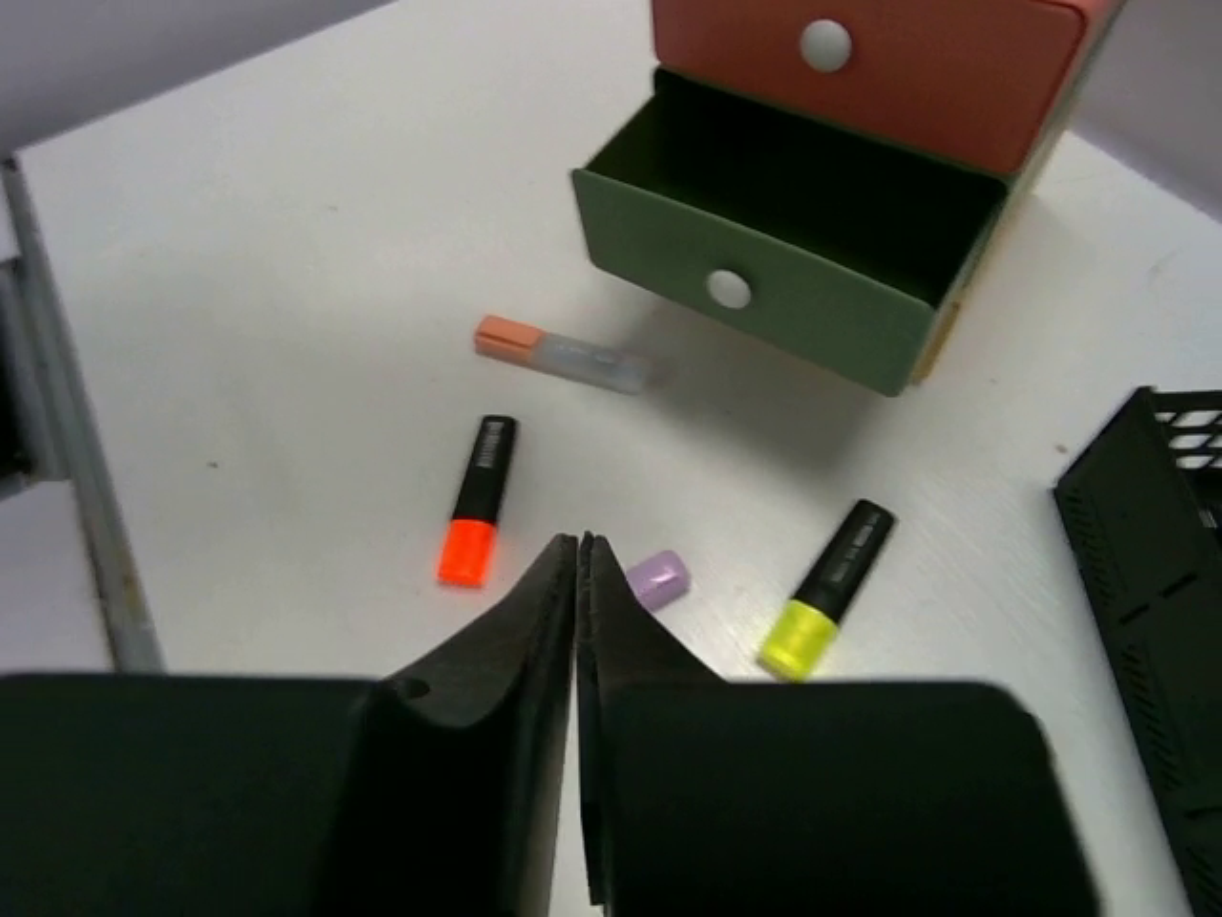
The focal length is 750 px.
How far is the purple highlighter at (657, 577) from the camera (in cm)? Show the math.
Physical span ≈ 2.4 cm
Endpoints: (647, 560), (672, 600)
Apparent span = √((672 − 647)² + (600 − 560)²) = 47 px
Distance = focal length × physical span ÷ apparent span = 750 × 2.4 ÷ 47 = 38.3 cm
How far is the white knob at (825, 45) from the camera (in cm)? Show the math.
Physical span ≈ 2.1 cm
Endpoints: (800, 45), (850, 45)
Apparent span = 850 − 800 = 50 px
Distance = focal length × physical span ÷ apparent span = 750 × 2.1 ÷ 50 = 31.5 cm
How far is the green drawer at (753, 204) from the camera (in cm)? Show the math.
Physical span ≈ 19.1 cm
Endpoints: (611, 141), (953, 292)
Apparent span = √((953 − 611)² + (292 − 141)²) = 374 px
Distance = focal length × physical span ÷ apparent span = 750 × 19.1 ÷ 374 = 38.3 cm
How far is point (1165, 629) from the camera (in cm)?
31.6
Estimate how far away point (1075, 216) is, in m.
0.507
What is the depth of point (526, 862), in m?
0.069
